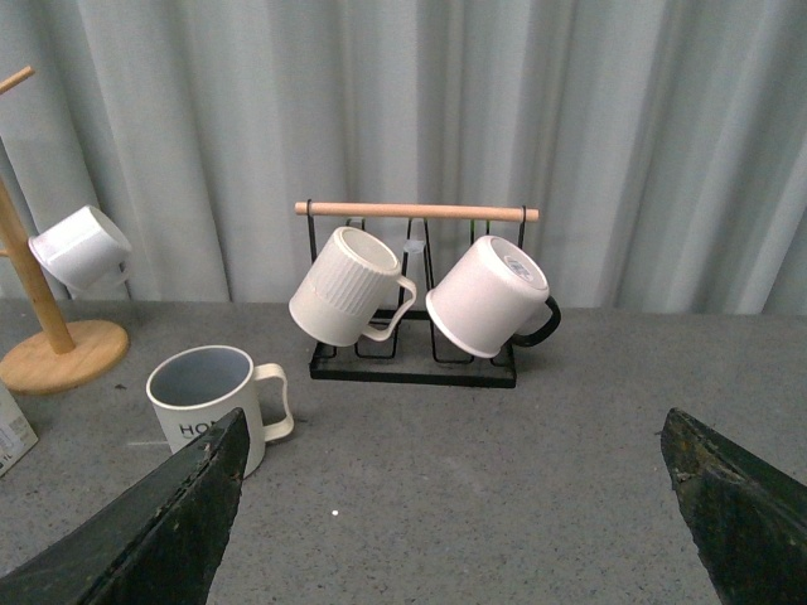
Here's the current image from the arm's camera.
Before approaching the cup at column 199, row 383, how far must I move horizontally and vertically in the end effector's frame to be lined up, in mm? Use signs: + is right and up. (-189, -209)
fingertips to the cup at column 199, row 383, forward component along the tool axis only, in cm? 27.3
